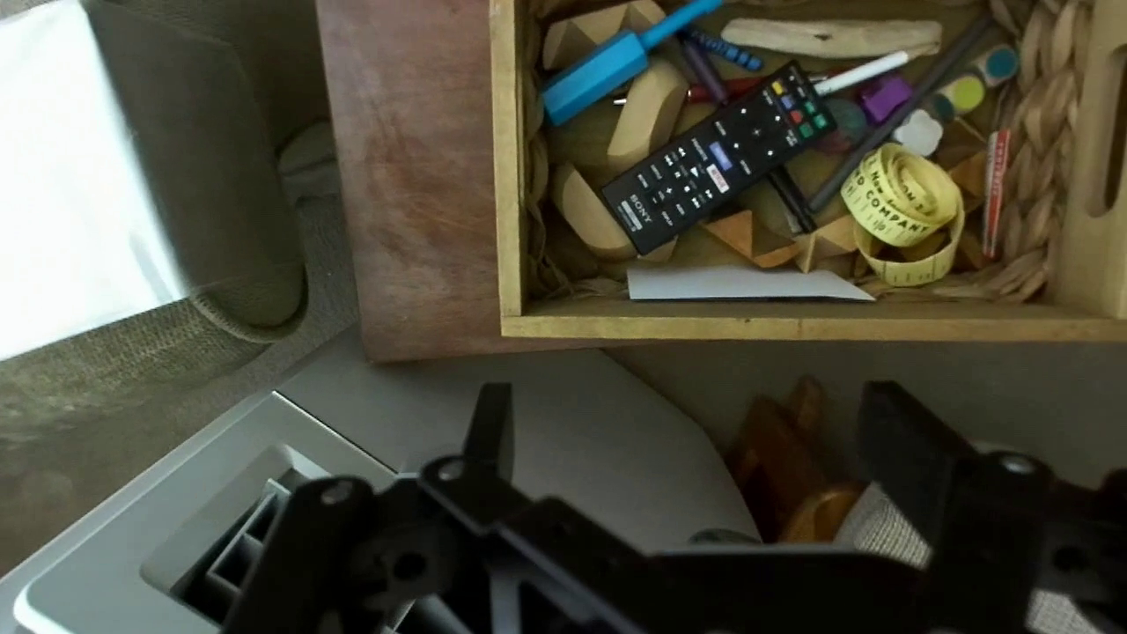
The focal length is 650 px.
Prompt: Would the robot find the black remote at pixel [761, 130] narrow enough for its fingers, which open to 6 cm? Reply YES or NO.
Response: YES.

Prompt: Tell me the move, in the camera's own directions (left/right, up/down, forward/back), that brings the tape roll at pixel [902, 195] to where the black remote at pixel [761, 130] is. Answer in centimetres.
Response: 8.0 cm to the left, 3.6 cm up, 0.2 cm back.

